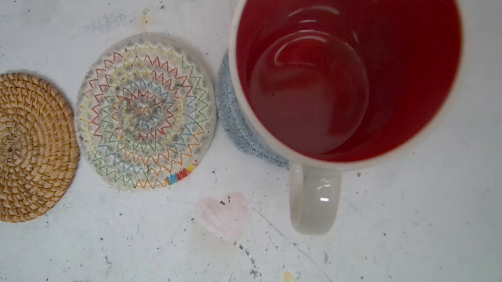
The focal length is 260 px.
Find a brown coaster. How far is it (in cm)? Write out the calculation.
Position in the image: (15, 151)
Endpoints: (2, 75), (26, 220)
Size in the image = sqrt((26 - 2)^2 + (220 - 75)^2) = 147 px
Physical size ≈ 10.7 cm
Depth = focal length * physical size / size in the image = 260 * 10.7 / 147 = 18.9 cm
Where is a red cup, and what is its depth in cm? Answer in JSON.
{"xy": [346, 32], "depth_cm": 15.6}
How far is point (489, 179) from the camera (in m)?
0.166
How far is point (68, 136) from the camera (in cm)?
19.6
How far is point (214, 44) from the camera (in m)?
0.190
